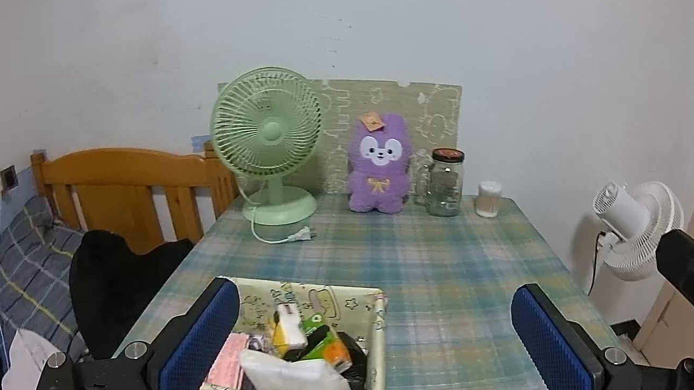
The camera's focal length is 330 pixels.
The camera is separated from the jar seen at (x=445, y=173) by 69.4cm.
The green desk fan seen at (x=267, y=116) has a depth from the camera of 55.2cm.
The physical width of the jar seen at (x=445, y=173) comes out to 8.5cm.
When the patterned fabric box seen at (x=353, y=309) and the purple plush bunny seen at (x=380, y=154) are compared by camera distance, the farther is the purple plush bunny.
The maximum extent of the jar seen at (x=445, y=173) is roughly 15.0cm.
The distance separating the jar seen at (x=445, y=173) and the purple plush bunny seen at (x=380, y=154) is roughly 14.6cm.
